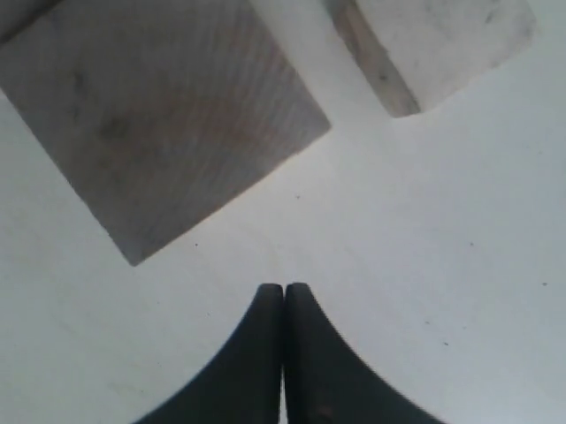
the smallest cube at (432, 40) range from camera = 0.116 m
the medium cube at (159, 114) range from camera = 0.102 m
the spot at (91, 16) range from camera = 0.098 m
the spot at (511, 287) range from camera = 0.164 m
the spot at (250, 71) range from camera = 0.100 m
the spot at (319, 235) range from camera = 0.165 m
